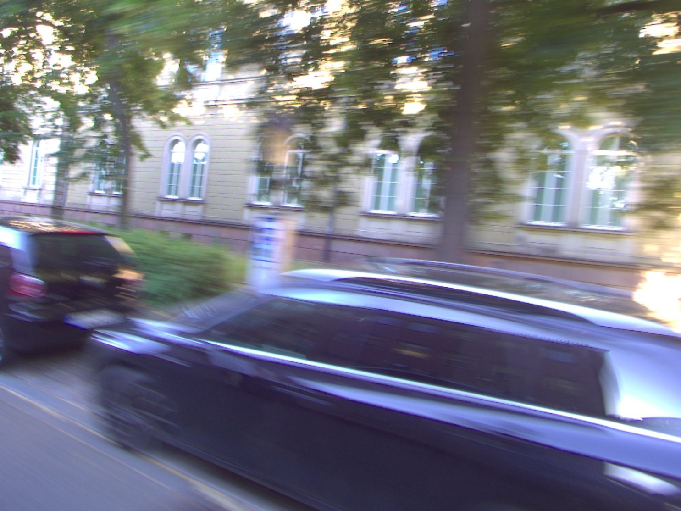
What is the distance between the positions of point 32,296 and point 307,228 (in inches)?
665

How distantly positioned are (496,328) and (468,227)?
425 cm

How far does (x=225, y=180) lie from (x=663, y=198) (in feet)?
62.3

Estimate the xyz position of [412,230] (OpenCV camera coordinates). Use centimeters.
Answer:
(295, -98, 1896)

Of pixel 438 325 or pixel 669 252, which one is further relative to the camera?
pixel 669 252

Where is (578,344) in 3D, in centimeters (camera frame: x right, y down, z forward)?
(104, 38, 208)

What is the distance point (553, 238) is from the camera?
16837 millimetres

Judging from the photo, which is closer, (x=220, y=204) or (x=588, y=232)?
(x=588, y=232)

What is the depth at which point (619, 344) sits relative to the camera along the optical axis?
2044 millimetres

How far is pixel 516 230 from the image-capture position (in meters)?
17.4

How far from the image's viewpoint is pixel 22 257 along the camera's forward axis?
14.0 feet

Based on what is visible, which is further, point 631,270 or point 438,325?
point 631,270

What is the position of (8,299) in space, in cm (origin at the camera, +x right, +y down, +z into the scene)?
(-315, 41, 406)

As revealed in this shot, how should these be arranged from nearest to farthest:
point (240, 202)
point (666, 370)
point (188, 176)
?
point (666, 370), point (240, 202), point (188, 176)

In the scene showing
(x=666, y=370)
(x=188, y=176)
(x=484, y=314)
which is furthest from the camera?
(x=188, y=176)

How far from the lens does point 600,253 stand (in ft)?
53.2

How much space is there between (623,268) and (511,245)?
352 centimetres

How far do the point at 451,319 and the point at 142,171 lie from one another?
26.9 meters

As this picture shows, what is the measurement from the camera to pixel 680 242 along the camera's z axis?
15373 millimetres

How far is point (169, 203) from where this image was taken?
24775mm

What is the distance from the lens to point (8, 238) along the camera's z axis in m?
4.26

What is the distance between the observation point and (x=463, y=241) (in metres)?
6.29

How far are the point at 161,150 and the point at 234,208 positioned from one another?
643cm
